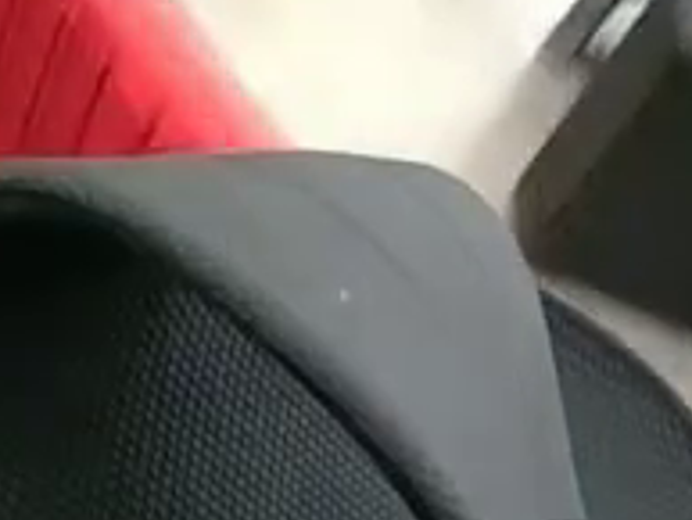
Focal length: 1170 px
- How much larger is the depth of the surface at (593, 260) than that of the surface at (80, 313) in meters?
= 2.04
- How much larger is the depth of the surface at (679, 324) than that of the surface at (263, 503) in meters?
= 2.13
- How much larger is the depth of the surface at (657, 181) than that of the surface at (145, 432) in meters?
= 1.92
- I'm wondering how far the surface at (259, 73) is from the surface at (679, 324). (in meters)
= 0.96
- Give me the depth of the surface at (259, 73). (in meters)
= 2.28
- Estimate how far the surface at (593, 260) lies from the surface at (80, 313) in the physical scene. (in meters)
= 2.10
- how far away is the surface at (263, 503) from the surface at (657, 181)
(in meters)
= 2.01
